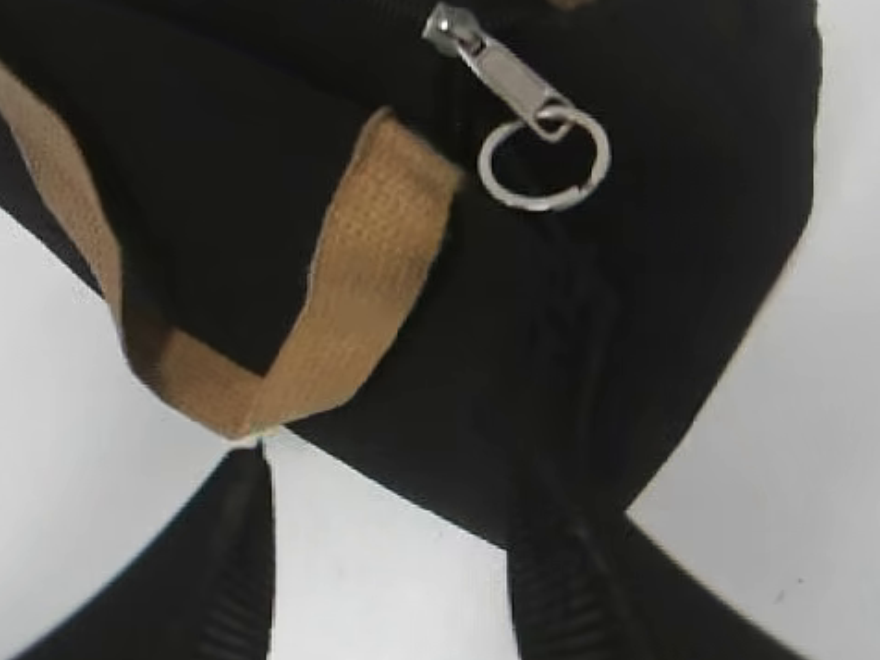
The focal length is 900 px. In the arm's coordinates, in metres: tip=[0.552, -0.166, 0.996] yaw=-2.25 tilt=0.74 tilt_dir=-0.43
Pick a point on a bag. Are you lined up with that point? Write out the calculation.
Bag: at (440, 196)
Going straight down, the gripper lands at: (516, 567)
Gap right in the image ≈ 0.001 m
Gap up in the image ≈ 0.067 m
Image right, in the arm's axes = (cos(yaw), sin(yaw)) = (cos(-2.25), sin(-2.25)) = (-0.628, -0.778)
Image up, in the arm's axes = (-sin(yaw), cos(yaw)) = (0.778, -0.628)
Move = gap right * image right + gap up * image up = 0.001 * (-0.628, -0.778) + 0.067 * (0.778, -0.628) = (0.051, -0.043) m
Target = tip + move = (0.552, -0.166) + (0.051, -0.043) = (0.603, -0.209) m
Distance to move = sqrt(0.051^2 + (-0.043)^2) = 0.067 m
Lined up (within 0.02 m)? 0.067 >= 0.02, so no
